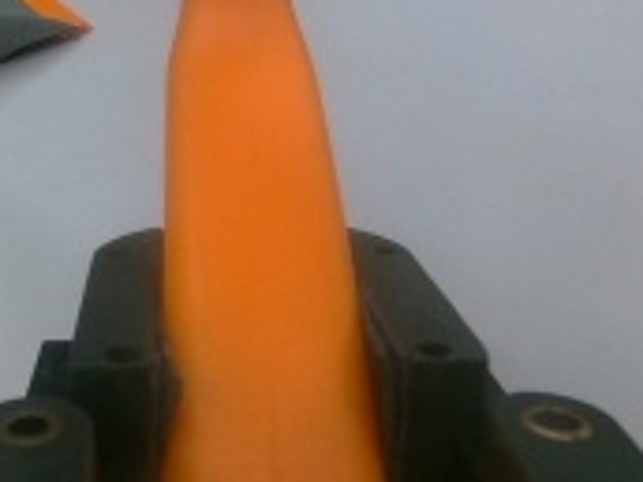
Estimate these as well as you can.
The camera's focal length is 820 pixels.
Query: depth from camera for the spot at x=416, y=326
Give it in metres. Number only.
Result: 0.086
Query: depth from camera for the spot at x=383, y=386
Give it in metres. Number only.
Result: 0.083
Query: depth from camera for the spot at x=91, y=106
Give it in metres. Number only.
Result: 0.286
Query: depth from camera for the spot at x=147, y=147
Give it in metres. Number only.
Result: 0.269
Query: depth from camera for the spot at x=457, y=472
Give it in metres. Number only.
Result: 0.082
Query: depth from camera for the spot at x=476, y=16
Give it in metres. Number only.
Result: 0.331
